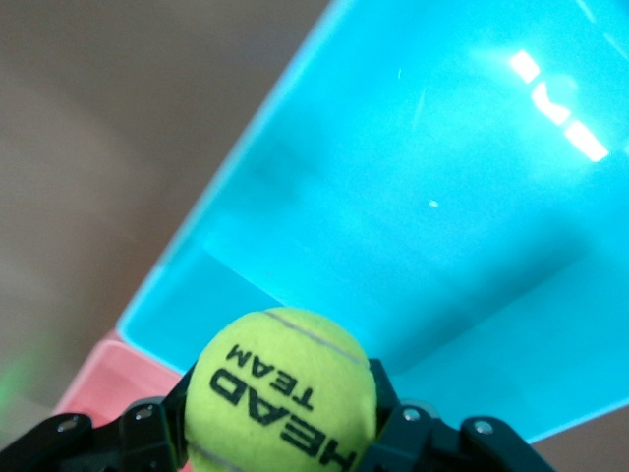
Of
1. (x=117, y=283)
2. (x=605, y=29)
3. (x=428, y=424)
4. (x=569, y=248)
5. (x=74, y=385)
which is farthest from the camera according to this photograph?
(x=74, y=385)

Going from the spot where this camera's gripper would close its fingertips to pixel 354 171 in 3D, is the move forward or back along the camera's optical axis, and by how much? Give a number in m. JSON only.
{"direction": "forward", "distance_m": 0.101}

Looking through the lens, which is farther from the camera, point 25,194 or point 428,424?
point 25,194

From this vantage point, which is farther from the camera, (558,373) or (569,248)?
(569,248)

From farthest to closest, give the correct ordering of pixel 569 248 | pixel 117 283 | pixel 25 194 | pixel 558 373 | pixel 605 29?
pixel 117 283
pixel 25 194
pixel 569 248
pixel 558 373
pixel 605 29

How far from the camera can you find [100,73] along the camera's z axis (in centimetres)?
24.7

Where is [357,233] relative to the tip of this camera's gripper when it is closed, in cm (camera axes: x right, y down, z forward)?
(4.2, -6.3, 12.8)

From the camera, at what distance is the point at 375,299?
1.065 feet

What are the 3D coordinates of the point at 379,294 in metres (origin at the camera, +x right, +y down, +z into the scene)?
(0.053, 0.048, 0.321)

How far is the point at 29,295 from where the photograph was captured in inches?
14.64

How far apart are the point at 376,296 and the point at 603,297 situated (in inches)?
6.25

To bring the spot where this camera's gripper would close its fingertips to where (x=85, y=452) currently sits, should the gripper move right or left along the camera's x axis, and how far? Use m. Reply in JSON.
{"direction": "left", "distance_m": 0.052}

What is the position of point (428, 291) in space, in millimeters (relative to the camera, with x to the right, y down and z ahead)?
(92, 45, 314)

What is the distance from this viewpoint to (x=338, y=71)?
230 mm

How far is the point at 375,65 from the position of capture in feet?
0.742

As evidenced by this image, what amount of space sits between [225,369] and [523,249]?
0.248 meters

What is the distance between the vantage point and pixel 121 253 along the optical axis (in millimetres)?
328

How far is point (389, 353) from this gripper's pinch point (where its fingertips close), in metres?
0.214

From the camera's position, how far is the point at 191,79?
0.243 meters

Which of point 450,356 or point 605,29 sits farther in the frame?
point 450,356

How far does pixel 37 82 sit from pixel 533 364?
0.394 m

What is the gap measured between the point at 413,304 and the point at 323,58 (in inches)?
8.07

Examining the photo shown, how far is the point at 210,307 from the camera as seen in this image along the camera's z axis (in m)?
0.283

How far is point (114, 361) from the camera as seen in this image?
409mm

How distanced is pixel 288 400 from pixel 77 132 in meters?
0.260

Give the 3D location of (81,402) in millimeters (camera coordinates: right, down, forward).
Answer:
(-285, 200, 456)

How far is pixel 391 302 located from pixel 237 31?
232 mm
